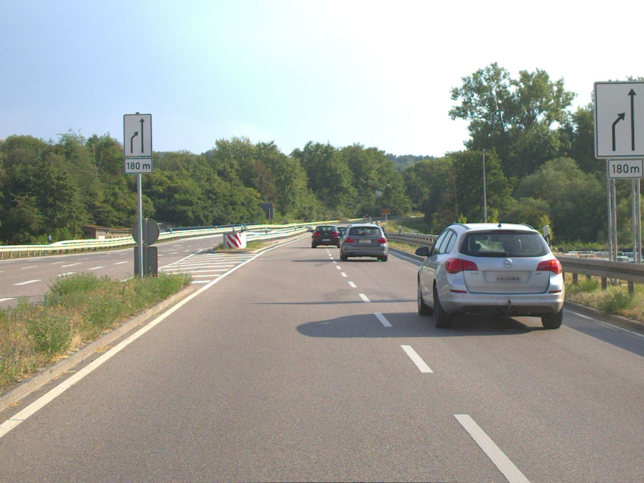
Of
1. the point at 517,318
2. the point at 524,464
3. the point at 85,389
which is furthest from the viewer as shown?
the point at 517,318

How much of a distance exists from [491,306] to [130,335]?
4.67 m

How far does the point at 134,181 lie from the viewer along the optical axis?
28.9 metres

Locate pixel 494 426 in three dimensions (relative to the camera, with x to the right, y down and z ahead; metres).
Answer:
(1.29, 1.37, 10.25)

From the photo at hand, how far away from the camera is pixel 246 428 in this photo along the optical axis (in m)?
10.2

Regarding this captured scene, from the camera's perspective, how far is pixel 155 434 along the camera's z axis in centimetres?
984

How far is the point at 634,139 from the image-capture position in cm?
2854

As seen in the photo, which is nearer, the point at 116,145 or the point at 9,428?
the point at 9,428

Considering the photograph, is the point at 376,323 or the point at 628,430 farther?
the point at 376,323

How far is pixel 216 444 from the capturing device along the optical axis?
9.44 meters

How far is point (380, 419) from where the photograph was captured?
10.7 metres

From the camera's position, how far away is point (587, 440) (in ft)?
32.0

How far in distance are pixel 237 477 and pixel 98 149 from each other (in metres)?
21.4

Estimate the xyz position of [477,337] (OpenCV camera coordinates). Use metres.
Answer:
(2.04, 1.26, 18.08)

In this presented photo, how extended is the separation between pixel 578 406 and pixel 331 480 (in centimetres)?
381

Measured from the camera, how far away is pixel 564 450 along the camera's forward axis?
930 centimetres

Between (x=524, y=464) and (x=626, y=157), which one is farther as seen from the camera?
(x=626, y=157)

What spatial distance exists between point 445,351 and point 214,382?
4038 millimetres

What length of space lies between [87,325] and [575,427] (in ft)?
28.0

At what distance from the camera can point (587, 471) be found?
8.48 meters

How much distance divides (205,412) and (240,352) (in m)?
4.91

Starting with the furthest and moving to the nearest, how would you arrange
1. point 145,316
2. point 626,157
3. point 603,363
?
1. point 626,157
2. point 145,316
3. point 603,363

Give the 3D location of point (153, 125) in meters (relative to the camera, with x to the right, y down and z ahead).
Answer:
(-3.52, -2.40, 28.88)
